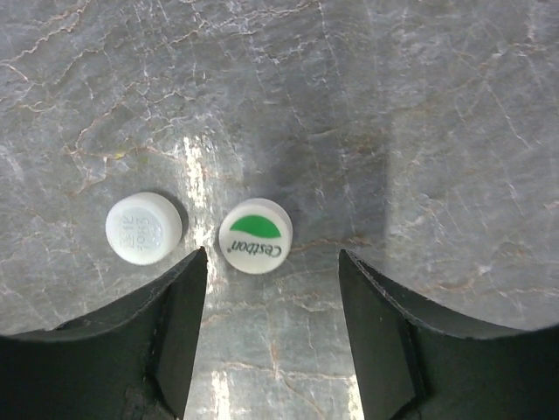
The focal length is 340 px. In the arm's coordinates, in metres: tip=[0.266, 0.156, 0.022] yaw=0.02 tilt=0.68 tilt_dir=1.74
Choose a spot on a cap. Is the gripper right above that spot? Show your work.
Cap: pixel (142, 225)
Spot straight below the gripper: (273, 258)
Gap right in the picture ≈ -0.059 m
Gap up in the picture ≈ 0.014 m
Picture right, in the arm's axes = (cos(yaw), sin(yaw)) = (cos(0.02), sin(0.02)) = (1.000, 0.020)
Picture up, in the arm's axes = (-sin(yaw), cos(yaw)) = (-0.020, 1.000)
Move = gap right * picture right + gap up * picture up = -0.059 * (1.000, 0.020) + 0.014 * (-0.020, 1.000) = (-0.059, 0.013) m
Goal = tip + move = (0.266, 0.156) + (-0.059, 0.013) = (0.207, 0.169) m
Length of the move = sqrt((-0.059)^2 + 0.013^2) = 0.060 m
Lined up (within 0.02 m)? 0.060 >= 0.02, so no
